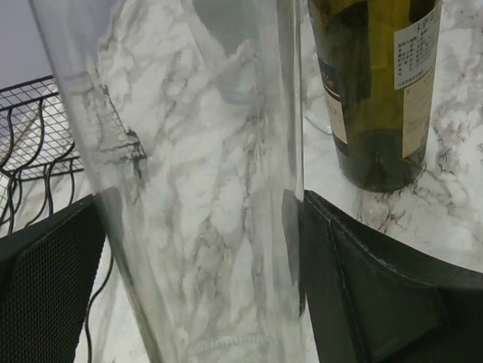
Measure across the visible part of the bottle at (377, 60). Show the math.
Real span ≈ 7.0 cm
Opposite edges: (318, 60), (435, 60)
Apparent span = 435 − 318 = 117 px
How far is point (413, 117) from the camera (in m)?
0.27
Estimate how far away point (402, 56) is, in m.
0.22
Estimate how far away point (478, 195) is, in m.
0.32
